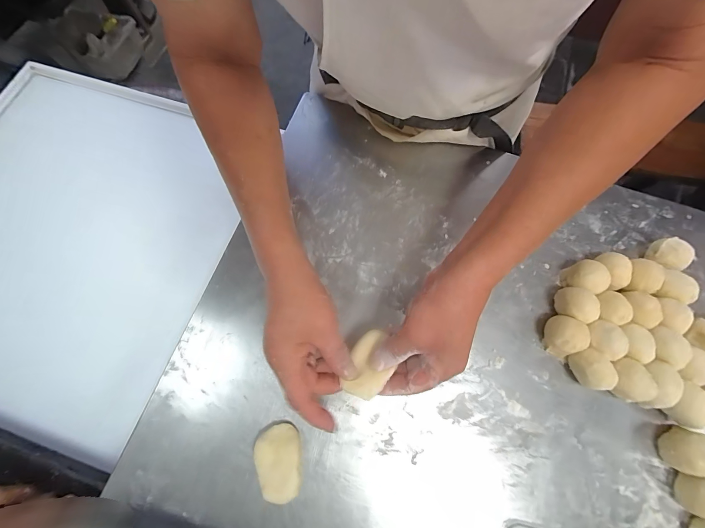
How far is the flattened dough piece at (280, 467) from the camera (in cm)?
30.4
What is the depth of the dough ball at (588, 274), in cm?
36.6
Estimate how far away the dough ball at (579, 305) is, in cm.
35.5
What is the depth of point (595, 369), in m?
0.319
